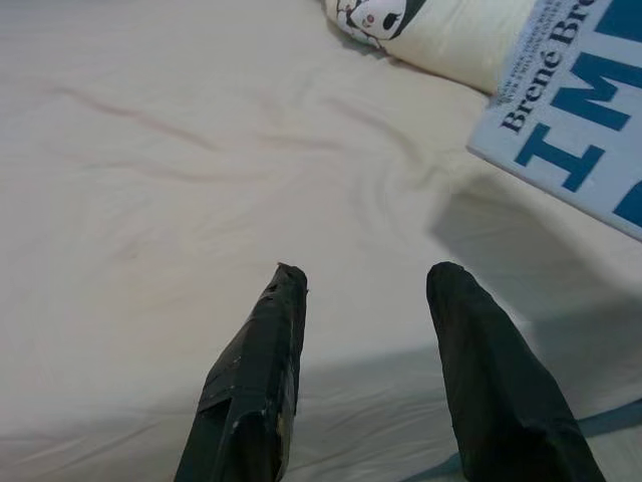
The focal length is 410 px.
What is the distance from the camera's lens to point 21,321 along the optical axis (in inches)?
11.47

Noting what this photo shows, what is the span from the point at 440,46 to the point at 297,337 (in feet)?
1.717

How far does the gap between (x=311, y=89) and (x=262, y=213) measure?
231mm

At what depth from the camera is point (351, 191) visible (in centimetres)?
37.9

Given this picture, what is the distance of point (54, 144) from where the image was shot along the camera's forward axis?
0.448 m

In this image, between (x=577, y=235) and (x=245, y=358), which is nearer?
(x=245, y=358)

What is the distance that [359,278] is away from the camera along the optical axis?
31.1cm

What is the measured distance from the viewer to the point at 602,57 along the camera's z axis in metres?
0.218

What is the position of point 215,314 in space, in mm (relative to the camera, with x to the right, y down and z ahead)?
(-78, 54, 295)

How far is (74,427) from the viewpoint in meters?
0.252

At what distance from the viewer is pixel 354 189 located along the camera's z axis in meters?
0.381

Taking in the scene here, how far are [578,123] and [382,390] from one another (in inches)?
8.07

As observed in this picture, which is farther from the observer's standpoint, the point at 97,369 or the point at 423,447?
the point at 423,447

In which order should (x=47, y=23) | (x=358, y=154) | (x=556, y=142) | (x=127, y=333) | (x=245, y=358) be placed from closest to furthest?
(x=245, y=358), (x=556, y=142), (x=127, y=333), (x=358, y=154), (x=47, y=23)

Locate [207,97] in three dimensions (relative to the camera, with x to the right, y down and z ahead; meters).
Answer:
(-0.147, -0.178, 0.514)

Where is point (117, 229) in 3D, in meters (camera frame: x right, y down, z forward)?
(-0.179, -0.009, 0.354)

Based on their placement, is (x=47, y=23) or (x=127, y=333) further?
(x=47, y=23)

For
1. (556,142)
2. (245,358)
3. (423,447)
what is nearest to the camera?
(245,358)

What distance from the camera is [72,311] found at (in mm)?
297

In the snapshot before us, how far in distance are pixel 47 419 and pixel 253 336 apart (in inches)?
10.05

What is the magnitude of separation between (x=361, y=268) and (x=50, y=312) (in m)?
0.231

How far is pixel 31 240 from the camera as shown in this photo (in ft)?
1.136

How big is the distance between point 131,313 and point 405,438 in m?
0.234
